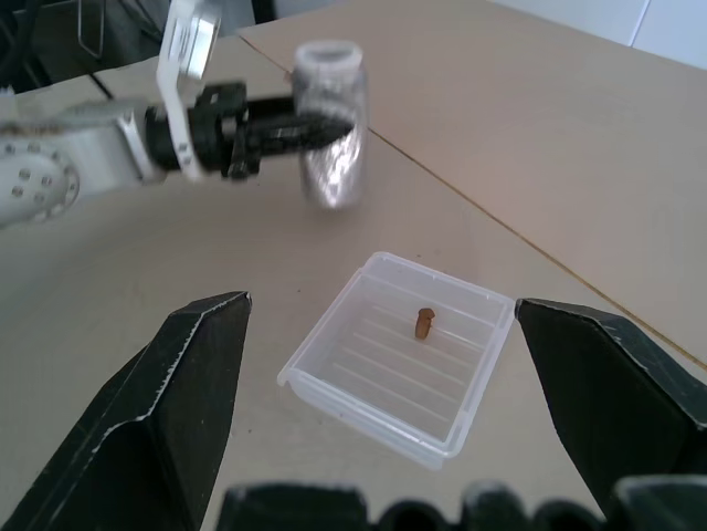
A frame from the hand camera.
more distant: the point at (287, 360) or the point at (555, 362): The point at (287, 360)
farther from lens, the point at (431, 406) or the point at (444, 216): The point at (444, 216)
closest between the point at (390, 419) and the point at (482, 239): The point at (390, 419)
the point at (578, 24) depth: 63.9 centimeters
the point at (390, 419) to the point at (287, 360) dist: 8.0 centimeters
